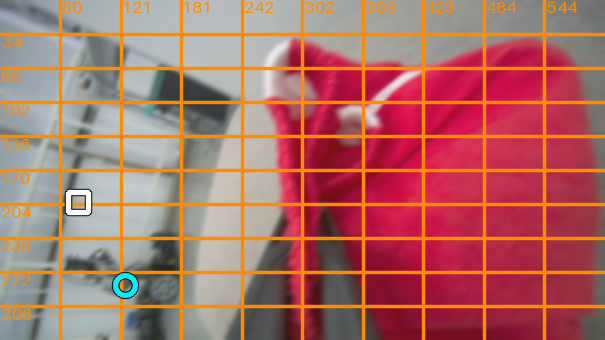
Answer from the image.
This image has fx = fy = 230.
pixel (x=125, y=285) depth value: 160 cm
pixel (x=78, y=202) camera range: 191 cm
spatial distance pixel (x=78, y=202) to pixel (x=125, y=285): 92 cm
